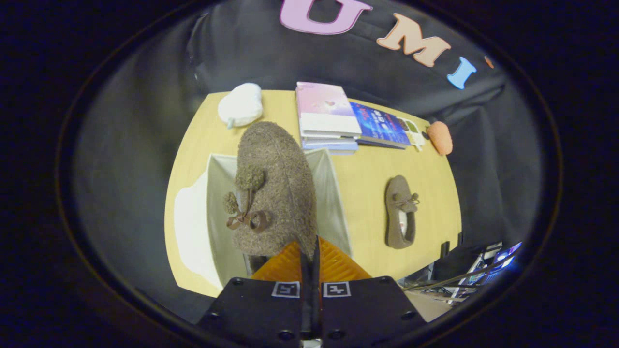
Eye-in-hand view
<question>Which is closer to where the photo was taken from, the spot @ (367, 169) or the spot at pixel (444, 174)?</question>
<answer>The spot @ (367, 169)</answer>
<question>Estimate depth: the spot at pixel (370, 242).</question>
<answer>Around 13.9in</answer>
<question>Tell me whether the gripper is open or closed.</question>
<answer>The gripper appears closed, pinching the item in front of it.</answer>
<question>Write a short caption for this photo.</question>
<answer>A robot gripper holds a fuzzy brown slipper over a bin on a wooden table, with its mate lying to the right.</answer>
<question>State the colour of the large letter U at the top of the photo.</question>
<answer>The letter U is a pale pinkish purple.</answer>
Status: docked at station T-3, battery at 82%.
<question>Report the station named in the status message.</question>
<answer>The station is T-3.</answer>
